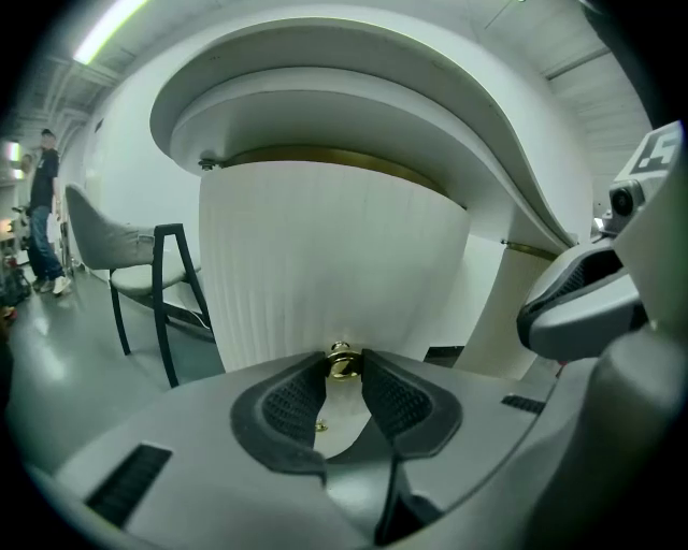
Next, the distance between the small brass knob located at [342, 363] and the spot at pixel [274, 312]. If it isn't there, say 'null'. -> 6.2 cm.
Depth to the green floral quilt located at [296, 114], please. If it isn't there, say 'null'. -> null
